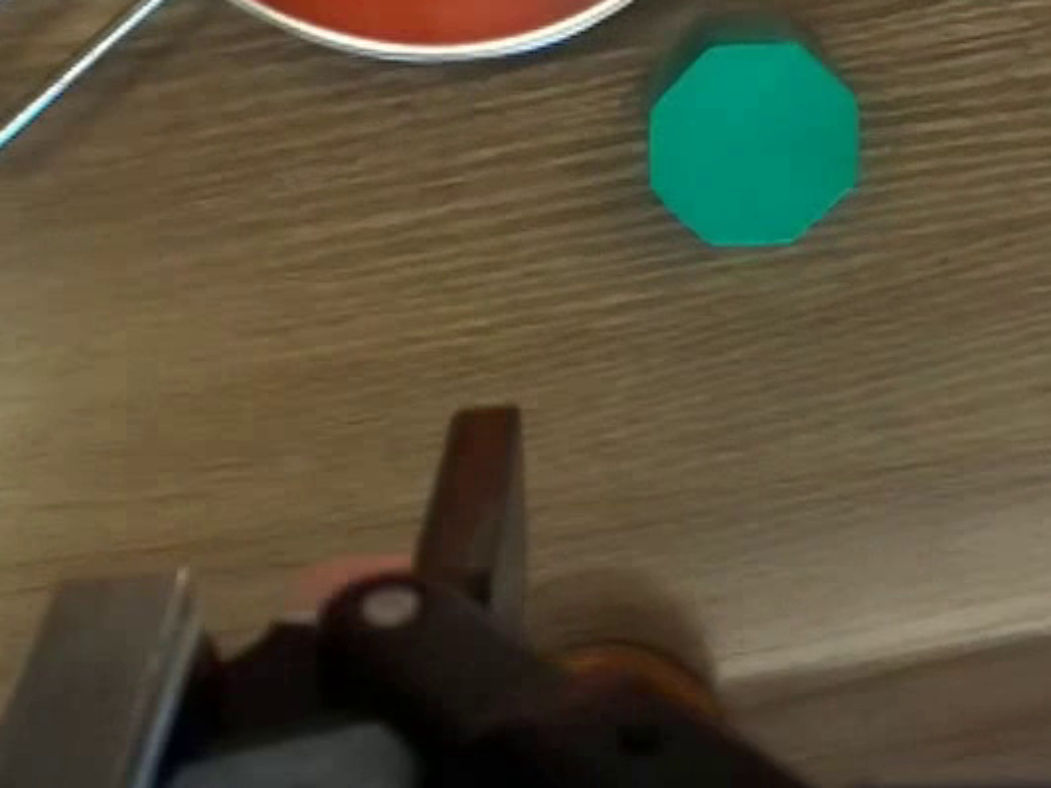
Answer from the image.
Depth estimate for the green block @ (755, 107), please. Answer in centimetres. 27.1 cm
